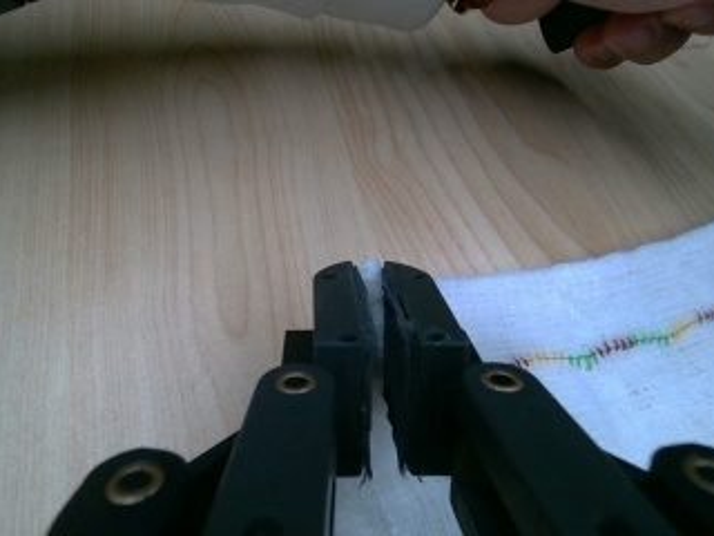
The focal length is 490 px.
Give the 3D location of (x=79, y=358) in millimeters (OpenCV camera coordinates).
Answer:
(-71, 23, 120)

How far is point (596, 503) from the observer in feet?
0.165

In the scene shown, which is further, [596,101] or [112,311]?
[596,101]

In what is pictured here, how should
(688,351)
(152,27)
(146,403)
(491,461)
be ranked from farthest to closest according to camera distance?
1. (152,27)
2. (688,351)
3. (146,403)
4. (491,461)

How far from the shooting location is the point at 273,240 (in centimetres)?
14.9

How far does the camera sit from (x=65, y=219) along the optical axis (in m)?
0.139

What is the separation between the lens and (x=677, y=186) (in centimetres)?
19.5

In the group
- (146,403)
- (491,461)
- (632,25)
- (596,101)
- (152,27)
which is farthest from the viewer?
(596,101)

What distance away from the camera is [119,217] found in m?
0.142

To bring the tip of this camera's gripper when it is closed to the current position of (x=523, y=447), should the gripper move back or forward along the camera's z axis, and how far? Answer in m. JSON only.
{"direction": "back", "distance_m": 0.055}

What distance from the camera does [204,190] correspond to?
153mm

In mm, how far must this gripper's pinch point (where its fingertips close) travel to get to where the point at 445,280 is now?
39

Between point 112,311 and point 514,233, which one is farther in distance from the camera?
point 514,233

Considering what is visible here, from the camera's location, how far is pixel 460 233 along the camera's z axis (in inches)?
6.44

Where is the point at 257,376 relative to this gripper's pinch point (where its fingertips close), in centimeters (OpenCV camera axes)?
(-2.8, 2.2, 1.4)

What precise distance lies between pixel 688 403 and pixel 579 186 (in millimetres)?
85

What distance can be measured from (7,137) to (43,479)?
109mm

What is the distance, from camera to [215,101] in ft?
0.570

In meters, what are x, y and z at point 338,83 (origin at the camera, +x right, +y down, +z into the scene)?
(-0.008, -0.072, 0.191)

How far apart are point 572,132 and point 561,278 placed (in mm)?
77

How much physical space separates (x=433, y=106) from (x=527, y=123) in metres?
0.039

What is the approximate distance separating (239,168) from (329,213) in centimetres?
3.4

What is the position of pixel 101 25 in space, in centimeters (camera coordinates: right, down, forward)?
(-10.1, -9.6, 18.4)

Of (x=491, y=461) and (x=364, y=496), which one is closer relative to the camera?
(x=491, y=461)

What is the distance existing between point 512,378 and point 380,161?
0.117 metres

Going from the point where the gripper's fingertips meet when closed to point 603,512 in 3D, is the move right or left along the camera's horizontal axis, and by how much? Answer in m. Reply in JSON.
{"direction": "right", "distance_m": 0.023}

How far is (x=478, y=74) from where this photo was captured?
0.685 feet
